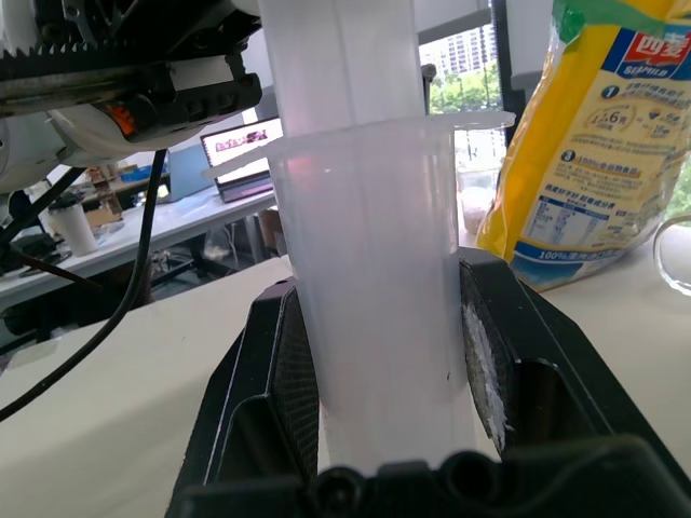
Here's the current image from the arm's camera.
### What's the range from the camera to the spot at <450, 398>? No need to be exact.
9 centimetres

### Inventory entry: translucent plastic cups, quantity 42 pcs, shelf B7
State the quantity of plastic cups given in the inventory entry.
42 pcs

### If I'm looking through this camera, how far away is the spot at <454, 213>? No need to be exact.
8 centimetres

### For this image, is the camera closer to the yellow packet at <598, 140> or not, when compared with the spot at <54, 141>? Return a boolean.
False

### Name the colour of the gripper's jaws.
Black

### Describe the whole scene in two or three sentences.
Two black gripper jaws hold translucent plastic cups, one set inside the other, over a pale tabletop. A plastic packet stands to the right, and part of a white and black machine with dark cables is at the upper left. Behind them are a desk with an open laptop and a window looking out on greenery and a tall building.

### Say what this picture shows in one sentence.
A black gripper is holding translucent plastic cups above a pale table, with a packet of food nearby and an office workspace behind.

